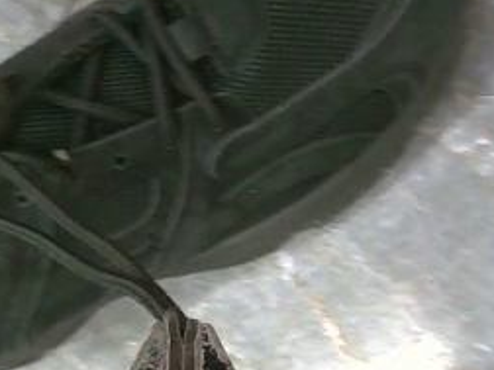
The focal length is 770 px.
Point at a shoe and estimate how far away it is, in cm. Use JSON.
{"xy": [204, 114], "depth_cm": 22.2}
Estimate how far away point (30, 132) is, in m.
0.224
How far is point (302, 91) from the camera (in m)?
0.226
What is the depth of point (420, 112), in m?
0.251
